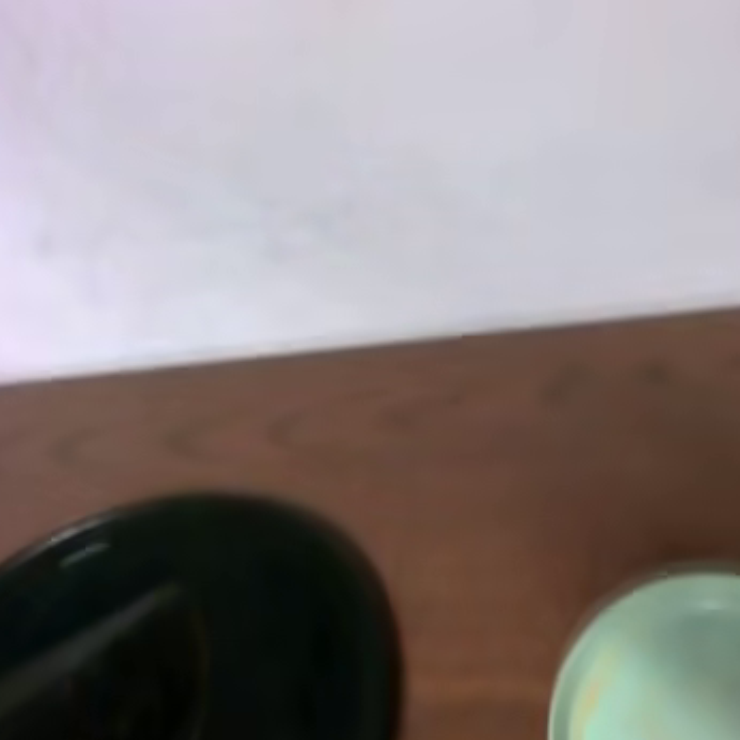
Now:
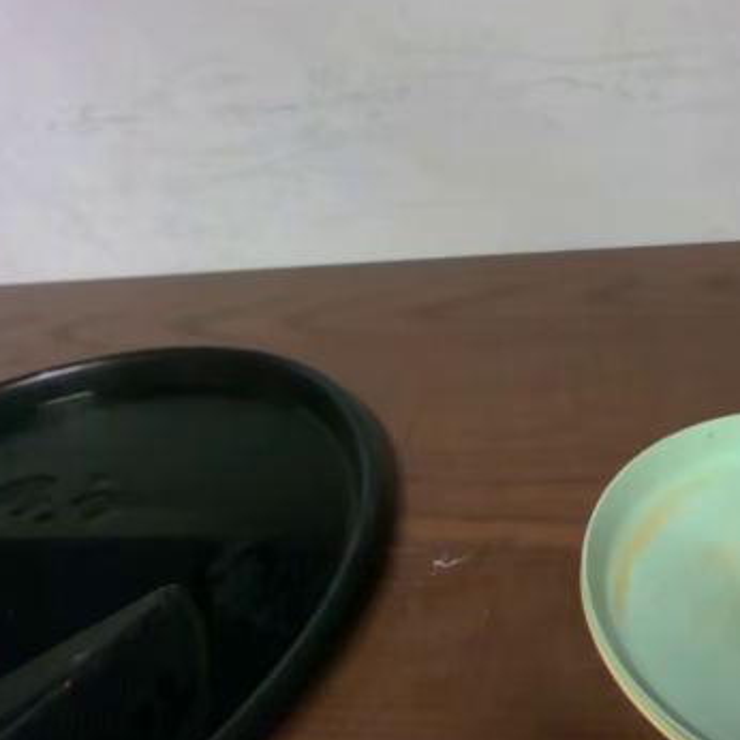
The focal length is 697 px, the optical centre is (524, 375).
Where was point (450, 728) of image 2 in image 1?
out of view
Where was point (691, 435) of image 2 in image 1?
[629, 600]
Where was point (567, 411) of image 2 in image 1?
[529, 546]
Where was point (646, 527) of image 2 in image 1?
[595, 686]
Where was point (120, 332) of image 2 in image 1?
[117, 450]
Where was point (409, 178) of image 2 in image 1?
[367, 278]
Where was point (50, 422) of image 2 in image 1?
[81, 575]
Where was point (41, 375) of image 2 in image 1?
[63, 530]
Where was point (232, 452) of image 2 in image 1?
[250, 606]
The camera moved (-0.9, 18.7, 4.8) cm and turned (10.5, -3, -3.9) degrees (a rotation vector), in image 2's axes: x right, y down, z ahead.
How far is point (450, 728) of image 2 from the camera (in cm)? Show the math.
Match in image 1: out of view, so can't triangulate
Depth ≈ 25.1 cm
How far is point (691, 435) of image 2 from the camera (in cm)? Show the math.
Match in image 1: (629, 600)
Lens distortion: small
Without the rotation = (629, 600) rotated by (-10.5, 3, 3.9) degrees = (655, 763)
Parallax in y = 763 − 435 = 328 px
Pixels from centre = 763 − 375 = 388 px
Depth = (focal length × move down − pixels from centre × move ahead) ÷ parallax = (697 × 18.7 − 388 × 4.8) ÷ 328 = (13033.9 − 1862.4) ÷ 328 = 11171.5 ÷ 328 = 34.1 cm
